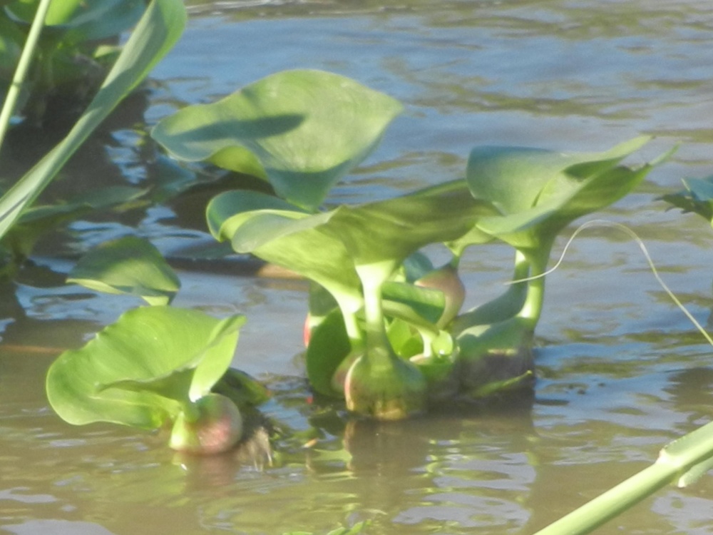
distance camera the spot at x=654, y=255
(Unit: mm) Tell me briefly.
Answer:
Somewhere near 961 millimeters.
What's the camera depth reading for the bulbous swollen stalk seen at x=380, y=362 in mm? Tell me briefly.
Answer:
Maybe 756 millimeters.
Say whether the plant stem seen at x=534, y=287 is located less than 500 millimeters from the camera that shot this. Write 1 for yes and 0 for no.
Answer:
0
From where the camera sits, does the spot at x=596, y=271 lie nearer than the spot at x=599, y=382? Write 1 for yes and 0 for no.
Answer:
0
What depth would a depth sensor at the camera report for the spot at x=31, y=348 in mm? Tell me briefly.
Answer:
Its depth is about 856 millimeters.
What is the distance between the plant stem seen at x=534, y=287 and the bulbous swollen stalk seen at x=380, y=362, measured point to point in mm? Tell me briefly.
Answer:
approx 80 millimeters
